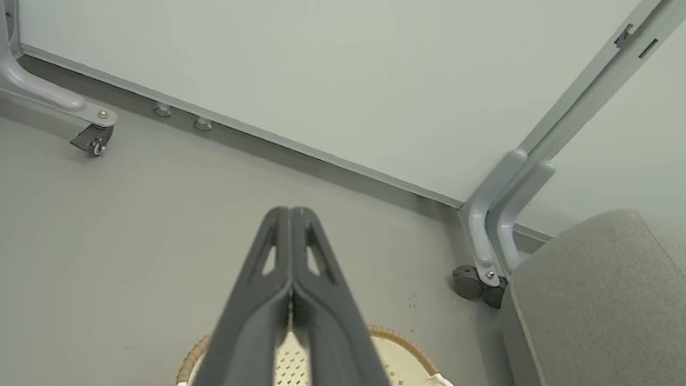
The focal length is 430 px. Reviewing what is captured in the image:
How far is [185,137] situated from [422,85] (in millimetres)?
488

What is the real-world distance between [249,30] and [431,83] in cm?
34.1

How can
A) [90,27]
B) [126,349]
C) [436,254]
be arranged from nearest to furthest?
[126,349] → [90,27] → [436,254]

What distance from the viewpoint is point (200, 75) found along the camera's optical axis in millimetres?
798

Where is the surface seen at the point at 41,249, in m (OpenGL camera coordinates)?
(-0.438, -0.079, -0.556)

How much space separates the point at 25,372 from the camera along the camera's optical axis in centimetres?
43.4

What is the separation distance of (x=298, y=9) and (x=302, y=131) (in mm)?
232

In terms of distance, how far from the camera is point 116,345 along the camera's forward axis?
509 mm

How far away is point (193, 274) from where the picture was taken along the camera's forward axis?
2.117ft

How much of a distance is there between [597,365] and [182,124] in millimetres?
848

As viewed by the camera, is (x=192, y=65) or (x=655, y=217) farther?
(x=192, y=65)

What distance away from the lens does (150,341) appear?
536 mm

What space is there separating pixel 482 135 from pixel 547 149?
13.5 centimetres

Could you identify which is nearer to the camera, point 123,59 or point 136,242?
point 136,242

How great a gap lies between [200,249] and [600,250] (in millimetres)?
608

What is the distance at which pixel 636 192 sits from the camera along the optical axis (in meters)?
0.974

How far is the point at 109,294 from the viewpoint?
556 mm

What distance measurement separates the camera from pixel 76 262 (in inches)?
22.31

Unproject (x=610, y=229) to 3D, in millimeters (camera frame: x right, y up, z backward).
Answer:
(388, -56, -669)

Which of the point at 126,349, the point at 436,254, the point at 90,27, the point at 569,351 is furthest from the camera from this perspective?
the point at 436,254

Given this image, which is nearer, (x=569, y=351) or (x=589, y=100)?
(x=569, y=351)

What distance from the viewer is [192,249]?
0.680m

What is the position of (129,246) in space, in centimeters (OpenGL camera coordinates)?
(-33.6, -8.3, -62.7)
